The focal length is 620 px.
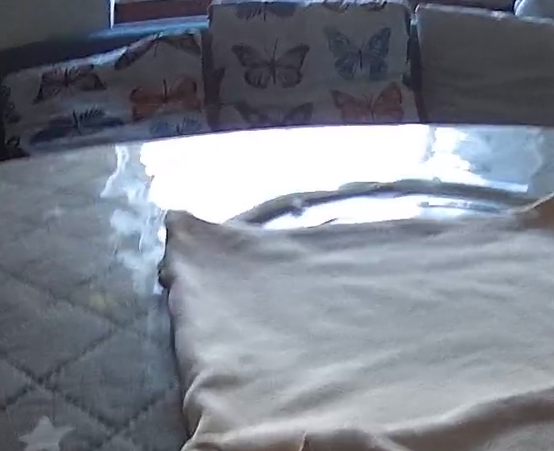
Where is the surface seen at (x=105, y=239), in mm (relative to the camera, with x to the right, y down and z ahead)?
(-116, 6, 410)

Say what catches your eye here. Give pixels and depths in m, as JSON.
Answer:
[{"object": "shirt", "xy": [434, 356], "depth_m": 0.270}]

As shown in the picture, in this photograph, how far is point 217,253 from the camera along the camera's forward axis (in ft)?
1.195

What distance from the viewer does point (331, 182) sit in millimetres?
494

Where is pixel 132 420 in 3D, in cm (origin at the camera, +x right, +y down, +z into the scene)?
(-6.0, 7.6, 23.8)

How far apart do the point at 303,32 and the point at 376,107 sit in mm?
323

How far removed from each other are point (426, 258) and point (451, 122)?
1662 millimetres

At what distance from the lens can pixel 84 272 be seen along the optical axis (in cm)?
36.7

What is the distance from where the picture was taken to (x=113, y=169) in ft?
1.820

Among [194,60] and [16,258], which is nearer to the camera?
[16,258]

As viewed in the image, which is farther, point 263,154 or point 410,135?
point 410,135

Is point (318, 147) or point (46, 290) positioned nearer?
point (46, 290)

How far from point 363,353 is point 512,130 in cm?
49.8

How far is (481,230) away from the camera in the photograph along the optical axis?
1.325 feet

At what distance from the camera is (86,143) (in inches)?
65.07

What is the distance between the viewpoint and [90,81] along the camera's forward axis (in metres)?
1.761

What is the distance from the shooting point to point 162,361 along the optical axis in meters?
0.276

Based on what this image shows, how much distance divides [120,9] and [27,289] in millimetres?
2005
